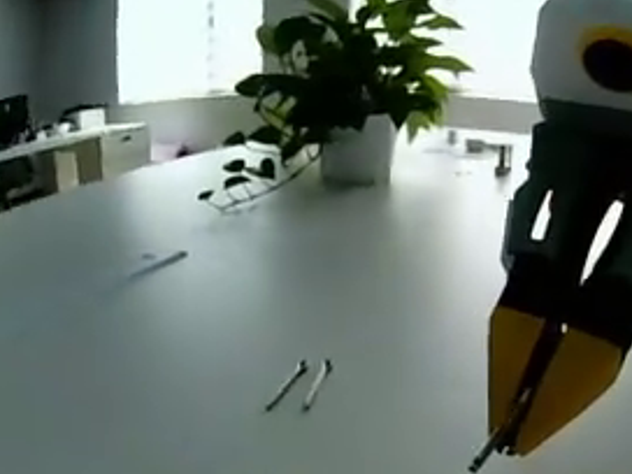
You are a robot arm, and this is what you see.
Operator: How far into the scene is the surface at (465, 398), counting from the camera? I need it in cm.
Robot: ~28.3 centimeters
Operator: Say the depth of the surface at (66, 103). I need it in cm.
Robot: ~455.1 centimeters
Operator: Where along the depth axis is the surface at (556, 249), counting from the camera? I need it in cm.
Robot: ~16.2 centimeters
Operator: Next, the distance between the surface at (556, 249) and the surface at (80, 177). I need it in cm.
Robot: ~360.6 centimeters
